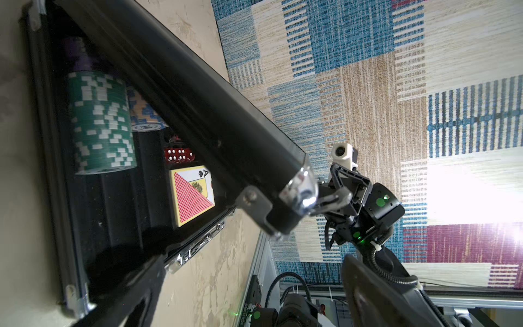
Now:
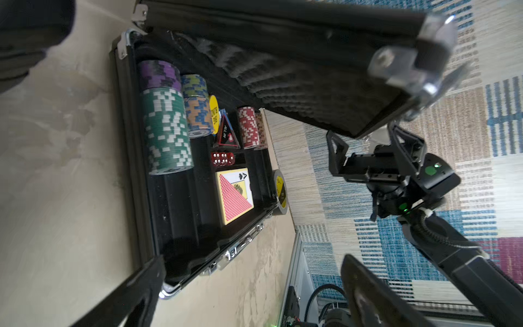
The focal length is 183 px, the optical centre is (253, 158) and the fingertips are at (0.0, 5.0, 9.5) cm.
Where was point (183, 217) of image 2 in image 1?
[125, 221]
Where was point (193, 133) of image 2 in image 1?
[141, 126]
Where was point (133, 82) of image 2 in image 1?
[49, 62]
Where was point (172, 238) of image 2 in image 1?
[109, 246]
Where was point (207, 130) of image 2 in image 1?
[158, 124]
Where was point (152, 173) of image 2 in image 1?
[80, 173]
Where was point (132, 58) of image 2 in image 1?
[49, 31]
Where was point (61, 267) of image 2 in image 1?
out of view
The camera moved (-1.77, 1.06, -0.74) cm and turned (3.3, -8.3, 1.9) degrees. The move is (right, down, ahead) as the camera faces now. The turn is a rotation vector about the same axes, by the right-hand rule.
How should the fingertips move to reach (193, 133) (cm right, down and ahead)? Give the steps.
Same point in image 1: (141, 126)
Lens distortion: small
Without the rotation = (141, 126) rotated by (-3.3, 8.3, -1.9) degrees = (175, 142)
Parallax in x = 175 - 193 = -18 px
Pixels from centre = 175 - 253 = -78 px
Depth = (focal length * move right - pixels from centre * move ahead) / parallax = (183 * (-1.77) - (-78) * (-0.74)) / (-18) = (-323.91 - 57.72) / (-18) = -381.63 / (-18) = 21.2 cm
Right of the camera = (x - centre x) * depth / focal length = (193 - 253) * 21.2 / 183 = -7.0 cm
Down from the camera = (y - centre y) * depth / focal length = (133 - 158) * 21.2 / 183 = -2.9 cm
From the fingertips = (right, down, depth) - fingertips = (-7.0, -2.9, 21.2) - (0.0, 5.0, 9.5) = (-7.0, -7.9, 11.7) cm
Would the fingertips close on that exact spot? no
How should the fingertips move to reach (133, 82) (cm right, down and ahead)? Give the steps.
Same point in image 1: (49, 62)
Lens distortion: small
Without the rotation = (49, 62) rotated by (-3.3, 8.3, -1.9) degrees = (102, 92)
Parallax in x = 102 - 133 = -31 px
Pixels from centre = 102 - 253 = -151 px
Depth = (focal length * move right - pixels from centre * move ahead) / parallax = (183 * (-1.77) - (-151) * (-0.74)) / (-31) = (-323.91 - 111.74) / (-31) = -435.65 / (-31) = 14.1 cm
Right of the camera: about -9.2 cm
Down from the camera: about -5.5 cm
From the fingertips = (right, down, depth) - fingertips = (-9.2, -5.5, 14.1) - (0.0, 5.0, 9.5) = (-9.2, -10.5, 4.6) cm
Would the fingertips close on that exact spot? no
